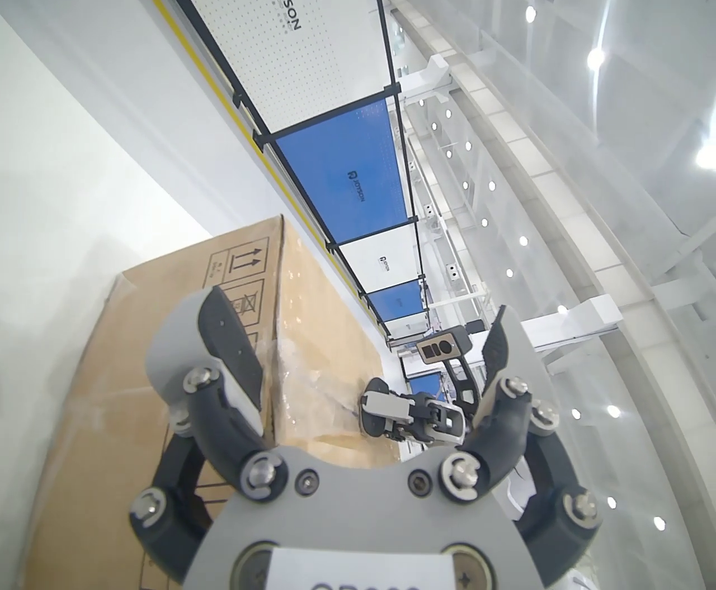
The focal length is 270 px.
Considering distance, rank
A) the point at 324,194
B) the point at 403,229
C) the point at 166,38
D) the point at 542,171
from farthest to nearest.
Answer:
1. the point at 542,171
2. the point at 403,229
3. the point at 324,194
4. the point at 166,38

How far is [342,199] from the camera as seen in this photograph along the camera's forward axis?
2.676 metres

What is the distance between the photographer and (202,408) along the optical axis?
0.068 metres

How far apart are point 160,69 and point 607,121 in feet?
21.075

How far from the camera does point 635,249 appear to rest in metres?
4.641

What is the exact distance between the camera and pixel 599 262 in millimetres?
5058

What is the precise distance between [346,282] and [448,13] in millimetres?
8506

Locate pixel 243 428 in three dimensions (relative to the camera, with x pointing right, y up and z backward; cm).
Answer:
(-3.2, -3.6, -7.0)

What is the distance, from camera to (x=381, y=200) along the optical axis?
107.82 inches

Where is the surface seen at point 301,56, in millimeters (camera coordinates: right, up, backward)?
(-399, 1544, -1649)

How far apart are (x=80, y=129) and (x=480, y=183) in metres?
8.655

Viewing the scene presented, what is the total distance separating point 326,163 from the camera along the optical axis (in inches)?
91.94

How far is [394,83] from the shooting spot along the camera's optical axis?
183.8 centimetres

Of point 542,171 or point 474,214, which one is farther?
point 474,214

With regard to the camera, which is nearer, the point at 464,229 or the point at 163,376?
the point at 163,376

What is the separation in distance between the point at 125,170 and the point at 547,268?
7934 millimetres

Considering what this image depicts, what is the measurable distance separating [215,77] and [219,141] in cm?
50.6

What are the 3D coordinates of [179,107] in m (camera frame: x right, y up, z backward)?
(-0.928, 0.950, -1.284)

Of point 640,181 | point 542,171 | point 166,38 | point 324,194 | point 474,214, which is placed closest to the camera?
point 166,38

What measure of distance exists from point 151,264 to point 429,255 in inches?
311.06

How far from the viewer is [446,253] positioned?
7757mm

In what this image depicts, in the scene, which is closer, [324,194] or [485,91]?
[324,194]

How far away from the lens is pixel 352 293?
3831mm
